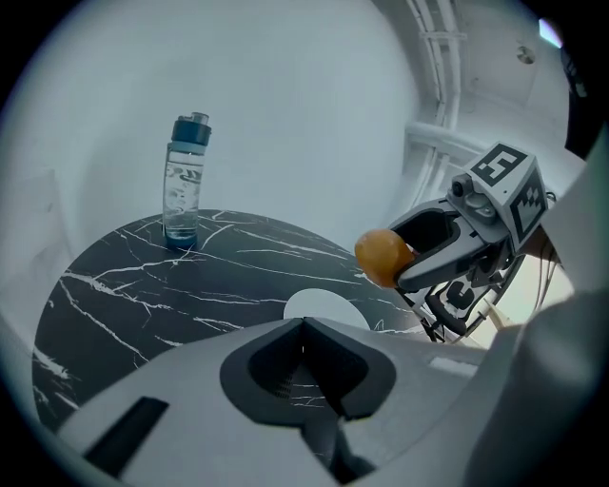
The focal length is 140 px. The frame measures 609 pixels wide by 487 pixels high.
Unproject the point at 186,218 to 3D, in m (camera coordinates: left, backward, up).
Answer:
(0.237, -0.242, 0.054)

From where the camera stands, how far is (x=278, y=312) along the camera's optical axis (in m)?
0.21

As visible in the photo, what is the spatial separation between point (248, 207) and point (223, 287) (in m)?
0.56

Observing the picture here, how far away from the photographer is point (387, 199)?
5.552 ft

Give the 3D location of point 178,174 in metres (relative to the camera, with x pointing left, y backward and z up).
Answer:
(0.223, -0.194, 0.126)

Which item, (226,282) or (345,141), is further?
(345,141)

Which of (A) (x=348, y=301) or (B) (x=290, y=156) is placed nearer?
(A) (x=348, y=301)

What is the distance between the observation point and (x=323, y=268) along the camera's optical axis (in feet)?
1.27

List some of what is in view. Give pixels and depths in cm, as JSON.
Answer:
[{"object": "plate", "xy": [324, 309], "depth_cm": 23.7}, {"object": "held food", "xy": [382, 258], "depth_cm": 13.2}]

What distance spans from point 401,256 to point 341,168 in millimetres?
988

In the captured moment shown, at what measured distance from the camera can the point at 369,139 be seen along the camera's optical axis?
3.064 feet

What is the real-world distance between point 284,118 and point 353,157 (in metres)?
0.61

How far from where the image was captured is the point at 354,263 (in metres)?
0.49

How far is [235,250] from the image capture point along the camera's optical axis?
0.32m

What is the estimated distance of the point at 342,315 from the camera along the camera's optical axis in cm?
23.9

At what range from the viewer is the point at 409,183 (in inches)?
63.29

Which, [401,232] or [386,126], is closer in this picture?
[401,232]

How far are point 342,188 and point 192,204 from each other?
1.02 metres
